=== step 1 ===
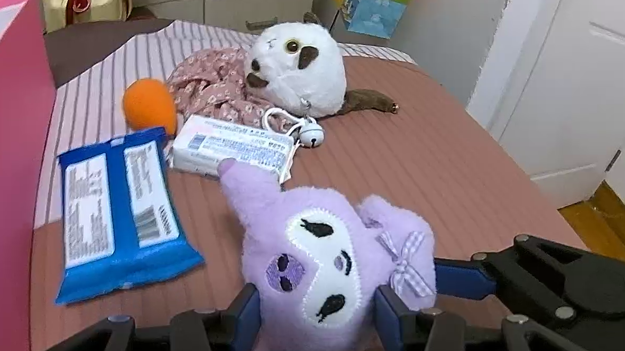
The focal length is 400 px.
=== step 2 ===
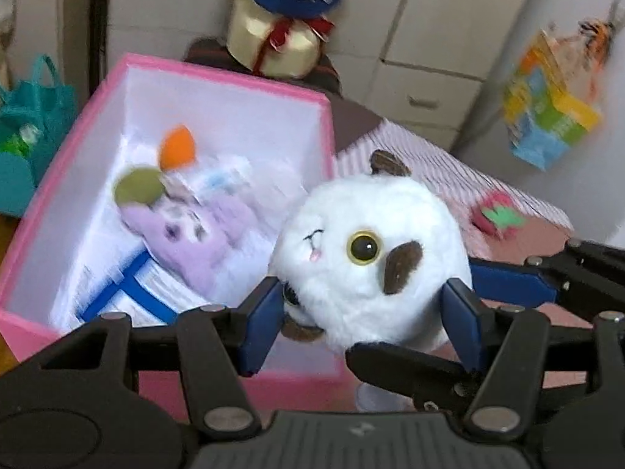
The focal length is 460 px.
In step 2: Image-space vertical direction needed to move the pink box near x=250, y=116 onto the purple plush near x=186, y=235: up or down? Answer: down
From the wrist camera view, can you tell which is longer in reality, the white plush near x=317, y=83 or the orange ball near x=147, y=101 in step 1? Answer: the white plush
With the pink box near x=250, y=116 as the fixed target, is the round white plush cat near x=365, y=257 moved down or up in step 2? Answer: up
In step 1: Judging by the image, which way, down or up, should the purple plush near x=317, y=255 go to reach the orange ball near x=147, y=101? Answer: up
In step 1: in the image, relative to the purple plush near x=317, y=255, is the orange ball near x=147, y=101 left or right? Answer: left
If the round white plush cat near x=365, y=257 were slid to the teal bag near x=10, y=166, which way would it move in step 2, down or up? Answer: up
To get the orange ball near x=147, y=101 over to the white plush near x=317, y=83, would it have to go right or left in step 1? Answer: right
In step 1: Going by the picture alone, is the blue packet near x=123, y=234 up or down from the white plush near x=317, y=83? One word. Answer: down
